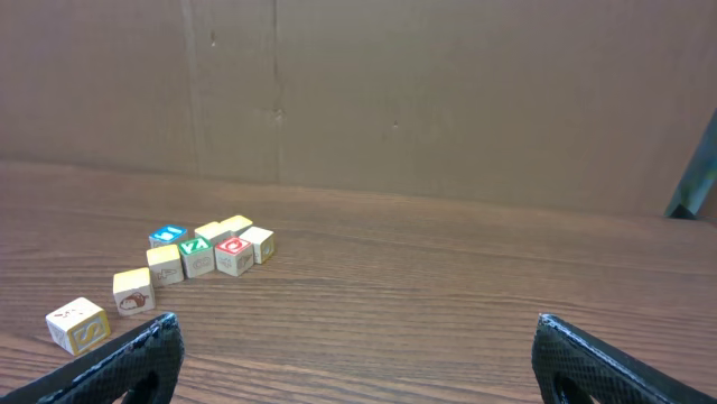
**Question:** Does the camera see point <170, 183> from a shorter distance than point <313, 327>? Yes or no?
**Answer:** No

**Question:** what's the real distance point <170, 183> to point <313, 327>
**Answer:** 42.3 centimetres

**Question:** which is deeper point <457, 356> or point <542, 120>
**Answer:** Point <542, 120>

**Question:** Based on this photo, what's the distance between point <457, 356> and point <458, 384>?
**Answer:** 2.9 centimetres

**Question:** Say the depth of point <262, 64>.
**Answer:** 56.6 centimetres

